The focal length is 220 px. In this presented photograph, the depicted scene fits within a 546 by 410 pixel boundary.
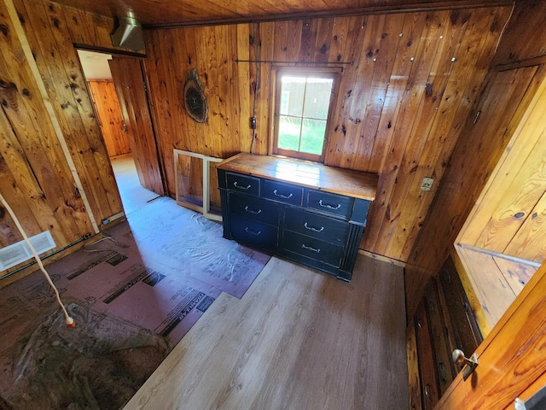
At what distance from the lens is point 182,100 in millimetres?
2758

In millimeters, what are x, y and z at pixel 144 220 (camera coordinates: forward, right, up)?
(2951, -1692, -208)

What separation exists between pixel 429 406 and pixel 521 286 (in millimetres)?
711

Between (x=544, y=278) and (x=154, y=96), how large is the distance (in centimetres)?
361

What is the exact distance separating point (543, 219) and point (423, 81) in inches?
47.7

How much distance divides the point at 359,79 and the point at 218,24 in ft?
4.87

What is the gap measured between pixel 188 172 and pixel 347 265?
242 cm

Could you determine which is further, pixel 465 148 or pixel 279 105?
pixel 279 105

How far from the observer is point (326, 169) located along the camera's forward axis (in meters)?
2.19

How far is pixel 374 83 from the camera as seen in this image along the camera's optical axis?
6.02ft

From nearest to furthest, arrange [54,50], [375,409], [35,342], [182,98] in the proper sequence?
[375,409]
[35,342]
[54,50]
[182,98]

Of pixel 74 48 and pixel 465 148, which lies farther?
pixel 74 48

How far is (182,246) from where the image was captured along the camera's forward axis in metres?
2.51

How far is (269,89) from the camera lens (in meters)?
2.24

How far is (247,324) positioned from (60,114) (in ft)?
8.46

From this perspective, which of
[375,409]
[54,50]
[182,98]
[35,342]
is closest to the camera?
[375,409]

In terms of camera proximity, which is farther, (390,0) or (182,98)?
(182,98)

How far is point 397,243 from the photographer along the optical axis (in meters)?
2.27

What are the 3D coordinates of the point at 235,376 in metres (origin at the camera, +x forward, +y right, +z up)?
(1.39, -0.24, -1.07)

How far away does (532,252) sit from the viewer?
1.12m

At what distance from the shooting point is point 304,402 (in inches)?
50.9

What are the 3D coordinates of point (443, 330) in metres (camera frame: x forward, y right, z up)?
(1.16, 0.88, -0.65)

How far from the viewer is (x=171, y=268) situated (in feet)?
7.22
